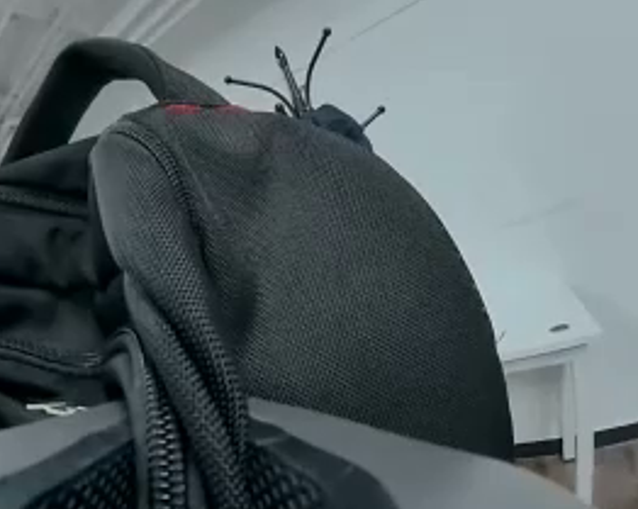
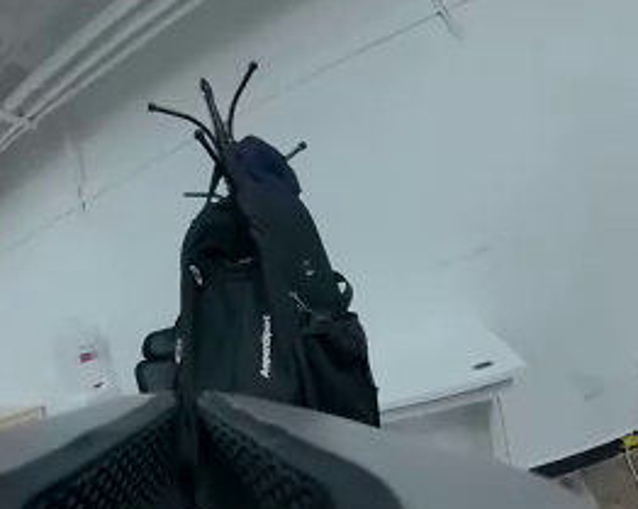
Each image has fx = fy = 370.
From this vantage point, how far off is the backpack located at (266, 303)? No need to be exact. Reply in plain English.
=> Roughly 0.6 m.
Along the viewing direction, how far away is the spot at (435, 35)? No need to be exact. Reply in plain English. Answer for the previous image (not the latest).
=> 1.6 m, roughly.
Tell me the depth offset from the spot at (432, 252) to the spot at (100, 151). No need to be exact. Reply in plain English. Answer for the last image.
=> 0.4 m more distance.
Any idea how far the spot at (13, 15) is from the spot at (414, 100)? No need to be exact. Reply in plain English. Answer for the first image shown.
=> Somewhere around 2.9 m.
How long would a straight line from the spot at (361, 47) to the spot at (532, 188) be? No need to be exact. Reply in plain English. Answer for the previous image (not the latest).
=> Looks like 1.0 m.
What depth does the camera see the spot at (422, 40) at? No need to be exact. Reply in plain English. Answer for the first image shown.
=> Depth: 1.6 m.
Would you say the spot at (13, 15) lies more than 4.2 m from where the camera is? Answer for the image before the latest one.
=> Nope.
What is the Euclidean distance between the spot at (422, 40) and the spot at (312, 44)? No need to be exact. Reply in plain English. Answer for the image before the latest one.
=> 0.6 m or so.
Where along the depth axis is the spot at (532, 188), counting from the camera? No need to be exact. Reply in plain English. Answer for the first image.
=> Somewhere near 1.5 m.
